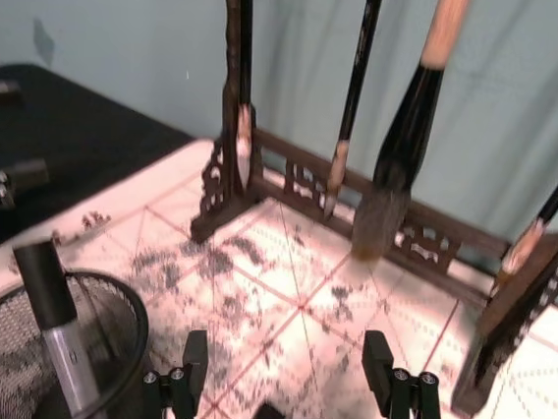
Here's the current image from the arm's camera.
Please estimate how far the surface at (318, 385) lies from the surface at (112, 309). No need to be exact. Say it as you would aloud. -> Fifteen centimetres.
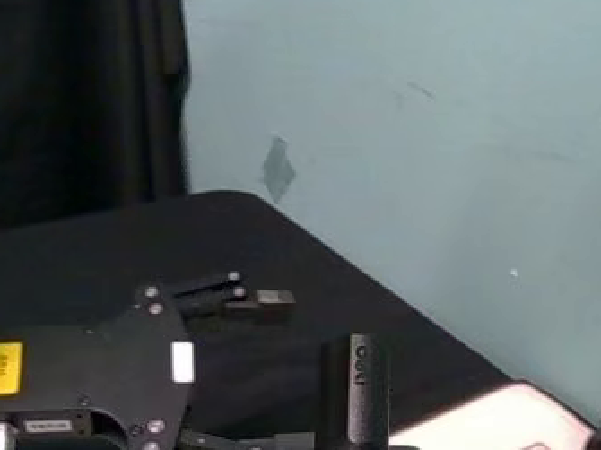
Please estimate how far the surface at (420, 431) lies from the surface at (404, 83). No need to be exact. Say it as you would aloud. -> Twenty-seven centimetres.
